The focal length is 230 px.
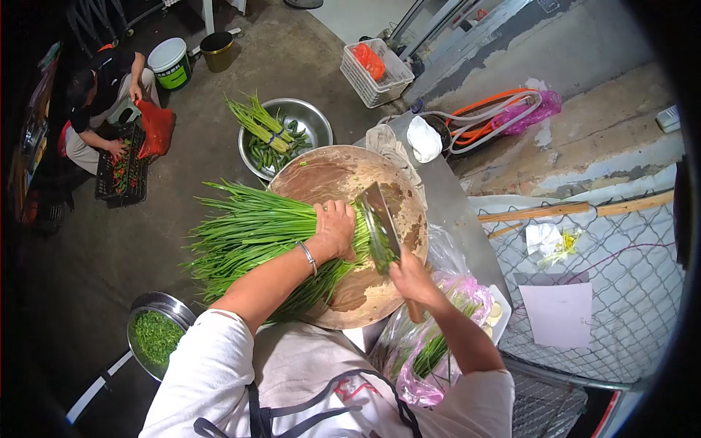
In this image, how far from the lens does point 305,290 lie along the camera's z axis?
1.459 ft

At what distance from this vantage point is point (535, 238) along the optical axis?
702 mm

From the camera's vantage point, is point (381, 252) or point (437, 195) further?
point (437, 195)

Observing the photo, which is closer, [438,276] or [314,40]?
[438,276]

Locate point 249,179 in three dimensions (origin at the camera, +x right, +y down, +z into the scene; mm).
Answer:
(-560, -197, 1199)

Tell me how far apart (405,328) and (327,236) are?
1.219ft

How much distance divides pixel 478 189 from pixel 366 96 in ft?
3.568

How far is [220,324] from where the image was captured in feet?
0.669

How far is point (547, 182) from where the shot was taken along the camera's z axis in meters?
0.580

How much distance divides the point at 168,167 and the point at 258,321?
1389 mm

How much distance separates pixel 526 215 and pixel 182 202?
181.3 centimetres

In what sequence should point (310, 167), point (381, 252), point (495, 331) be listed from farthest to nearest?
1. point (495, 331)
2. point (310, 167)
3. point (381, 252)

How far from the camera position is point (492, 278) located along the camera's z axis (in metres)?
0.857

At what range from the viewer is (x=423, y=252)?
0.633 metres

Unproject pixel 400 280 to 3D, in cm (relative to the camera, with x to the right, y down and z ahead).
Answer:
(10.1, 12.5, 40.3)

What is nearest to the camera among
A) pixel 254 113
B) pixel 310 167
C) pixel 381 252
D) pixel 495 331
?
pixel 381 252

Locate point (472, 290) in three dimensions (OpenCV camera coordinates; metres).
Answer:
(0.352, 0.217, 0.541)

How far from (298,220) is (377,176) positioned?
0.846 ft

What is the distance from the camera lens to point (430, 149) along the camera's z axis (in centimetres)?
71.5

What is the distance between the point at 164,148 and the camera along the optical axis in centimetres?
101.8

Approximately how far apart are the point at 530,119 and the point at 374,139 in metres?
0.956

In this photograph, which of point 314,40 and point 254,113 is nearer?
point 254,113

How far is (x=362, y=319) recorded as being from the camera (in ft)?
1.791
